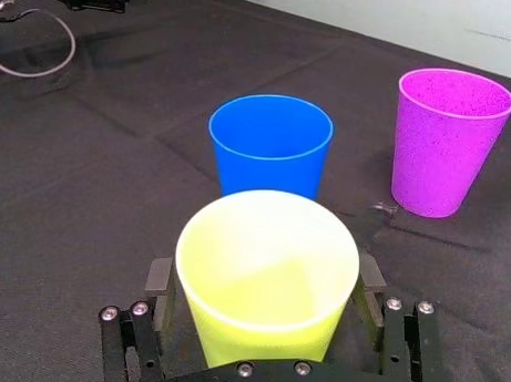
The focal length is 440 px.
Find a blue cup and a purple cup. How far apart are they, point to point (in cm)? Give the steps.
Blue cup: at (271, 138), depth: about 26.6 cm
Purple cup: at (446, 150), depth: about 24.6 cm
Gap across the image: about 9.8 cm
Depth gap = 26.6 - 24.6 = 2.0 cm
Total distance = sqrt(gap across the image^2 + depth gap^2) = sqrt(9.8^2 + 2.0^2) = 10.0 cm
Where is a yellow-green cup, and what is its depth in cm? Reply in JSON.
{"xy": [268, 260], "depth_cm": 18.3}
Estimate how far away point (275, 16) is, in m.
0.638
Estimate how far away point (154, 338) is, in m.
0.143
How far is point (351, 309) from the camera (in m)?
0.227
